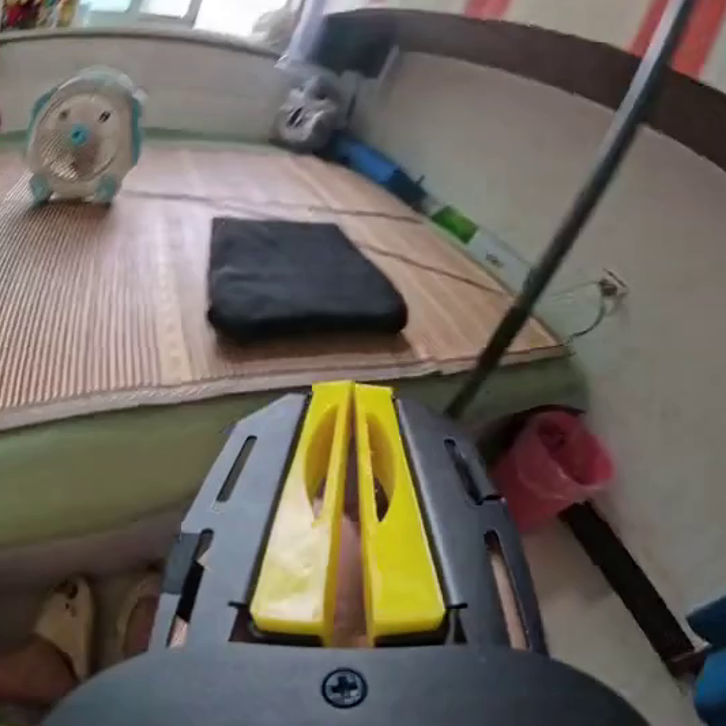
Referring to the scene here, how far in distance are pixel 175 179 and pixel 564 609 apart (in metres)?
1.610

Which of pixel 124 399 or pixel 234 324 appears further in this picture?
pixel 234 324

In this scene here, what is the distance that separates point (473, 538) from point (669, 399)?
42.64 inches

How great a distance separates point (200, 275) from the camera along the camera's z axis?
0.604 meters

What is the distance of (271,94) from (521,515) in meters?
1.967

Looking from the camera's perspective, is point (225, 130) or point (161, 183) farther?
point (225, 130)

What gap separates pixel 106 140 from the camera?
64.6cm

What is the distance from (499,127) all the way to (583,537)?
140.4 centimetres

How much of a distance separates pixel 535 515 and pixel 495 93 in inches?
55.19

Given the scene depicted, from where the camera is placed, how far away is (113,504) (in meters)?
0.378

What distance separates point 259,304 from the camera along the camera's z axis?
520 mm

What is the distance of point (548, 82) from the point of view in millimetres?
965

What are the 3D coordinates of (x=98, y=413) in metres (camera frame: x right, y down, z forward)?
(-0.296, 0.050, 0.364)

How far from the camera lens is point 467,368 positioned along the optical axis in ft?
2.134

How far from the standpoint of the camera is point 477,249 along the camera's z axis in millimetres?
1318

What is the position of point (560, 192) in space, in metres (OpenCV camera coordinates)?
(0.604, -0.534, 1.033)

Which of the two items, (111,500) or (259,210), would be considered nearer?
(111,500)

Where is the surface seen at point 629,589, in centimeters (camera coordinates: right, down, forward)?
(83.4, 67.4, 87.0)

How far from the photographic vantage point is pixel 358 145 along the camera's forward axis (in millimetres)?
1582

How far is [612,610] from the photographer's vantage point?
85.6cm

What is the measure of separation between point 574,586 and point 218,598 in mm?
1225

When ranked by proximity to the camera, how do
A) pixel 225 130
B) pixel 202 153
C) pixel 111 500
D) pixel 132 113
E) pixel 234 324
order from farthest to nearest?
pixel 225 130, pixel 202 153, pixel 132 113, pixel 234 324, pixel 111 500

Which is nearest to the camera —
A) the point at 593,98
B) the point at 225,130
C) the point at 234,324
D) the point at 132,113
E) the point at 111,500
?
the point at 111,500
